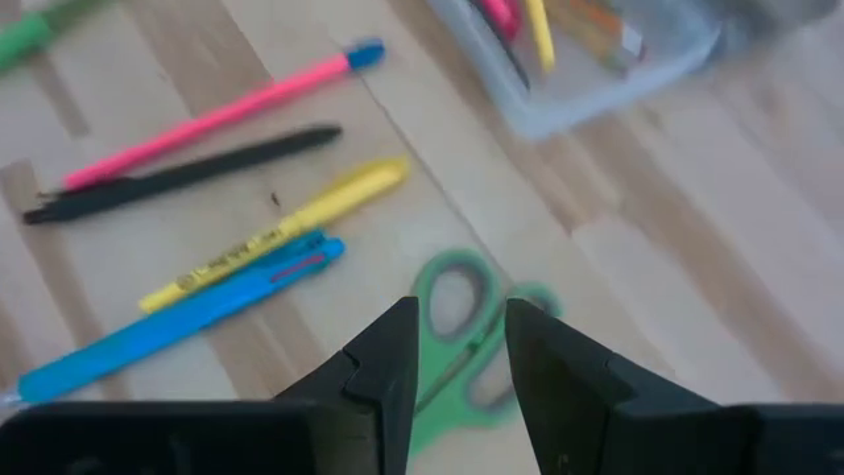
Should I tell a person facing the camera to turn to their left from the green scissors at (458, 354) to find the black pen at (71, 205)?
No.
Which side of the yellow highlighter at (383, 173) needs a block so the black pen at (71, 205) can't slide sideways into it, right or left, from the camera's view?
Left.
